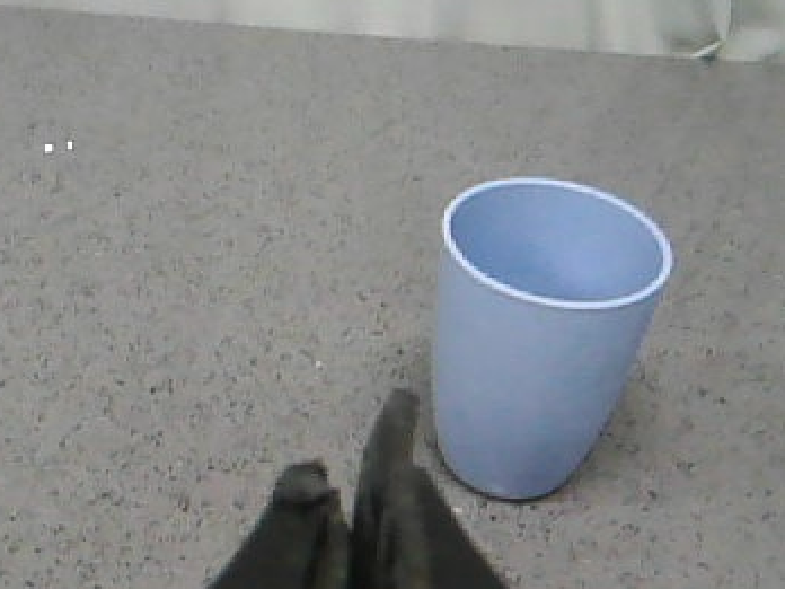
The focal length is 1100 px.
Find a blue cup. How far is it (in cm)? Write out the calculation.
Position in the image: (553, 269)
Endpoints: (539, 495), (560, 182)
Span in the image = sqrt((560 - 539)^2 + (495 - 182)^2) = 314 px
True span: about 11.7 cm
Depth = focal length * true span / span in the image = 1100 * 11.7 / 314 = 41.0 cm
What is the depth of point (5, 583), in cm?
37.1
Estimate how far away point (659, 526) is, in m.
0.417
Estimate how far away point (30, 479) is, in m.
0.407
